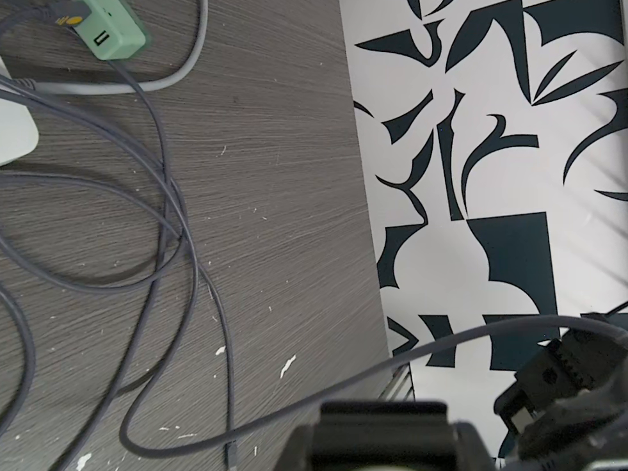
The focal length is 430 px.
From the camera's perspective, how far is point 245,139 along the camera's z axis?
502 millimetres

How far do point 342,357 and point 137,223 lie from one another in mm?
375

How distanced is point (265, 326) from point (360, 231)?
28.3cm

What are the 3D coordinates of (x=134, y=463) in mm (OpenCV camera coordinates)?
(-136, 165, 369)

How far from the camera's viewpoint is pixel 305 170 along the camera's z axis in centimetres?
60.4

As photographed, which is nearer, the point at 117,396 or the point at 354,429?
the point at 354,429

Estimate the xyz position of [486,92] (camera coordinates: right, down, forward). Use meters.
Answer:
(0.296, -0.229, 0.685)

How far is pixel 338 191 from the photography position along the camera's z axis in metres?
0.681

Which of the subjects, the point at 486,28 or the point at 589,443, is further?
the point at 486,28

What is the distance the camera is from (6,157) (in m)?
0.280

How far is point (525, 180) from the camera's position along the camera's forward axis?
2.225 feet

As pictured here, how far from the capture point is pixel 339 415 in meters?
0.082

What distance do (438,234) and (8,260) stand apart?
63.5 centimetres

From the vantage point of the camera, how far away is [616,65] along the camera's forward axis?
578 millimetres

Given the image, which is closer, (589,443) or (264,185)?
(589,443)

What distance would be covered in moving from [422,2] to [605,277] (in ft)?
1.754

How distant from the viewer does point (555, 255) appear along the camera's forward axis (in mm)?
675
